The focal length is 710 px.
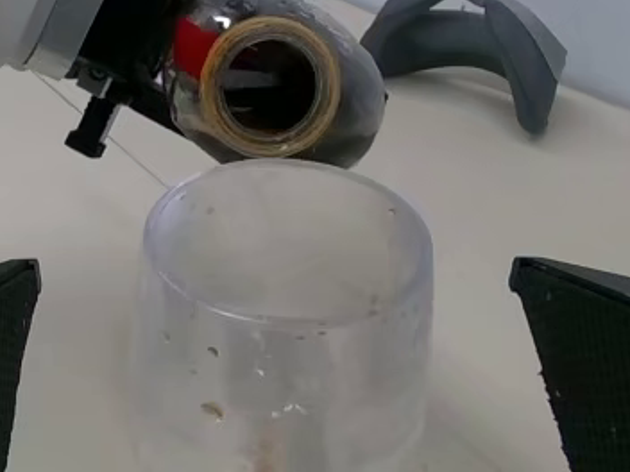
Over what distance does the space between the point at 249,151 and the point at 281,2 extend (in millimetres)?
37

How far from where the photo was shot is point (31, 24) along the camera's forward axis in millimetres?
156

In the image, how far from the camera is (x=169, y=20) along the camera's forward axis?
192 mm

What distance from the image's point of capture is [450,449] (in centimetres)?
32.0

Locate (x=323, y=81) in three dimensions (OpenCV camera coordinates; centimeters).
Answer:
(0.1, -3.6, 16.6)

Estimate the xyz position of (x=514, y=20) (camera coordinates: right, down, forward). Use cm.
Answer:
(14.5, -16.0, 54.5)

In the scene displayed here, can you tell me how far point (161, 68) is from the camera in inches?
7.69

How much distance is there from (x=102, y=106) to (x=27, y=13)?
0.059 m

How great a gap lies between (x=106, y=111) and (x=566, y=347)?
16.2 centimetres

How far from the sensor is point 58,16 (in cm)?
15.9

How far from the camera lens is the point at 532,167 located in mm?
534

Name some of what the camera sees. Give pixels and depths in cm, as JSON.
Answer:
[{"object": "bottle", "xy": [269, 95], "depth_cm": 17.6}]

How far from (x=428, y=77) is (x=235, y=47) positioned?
51.4cm

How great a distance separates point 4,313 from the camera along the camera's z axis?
0.083 m

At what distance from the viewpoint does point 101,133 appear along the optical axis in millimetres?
220
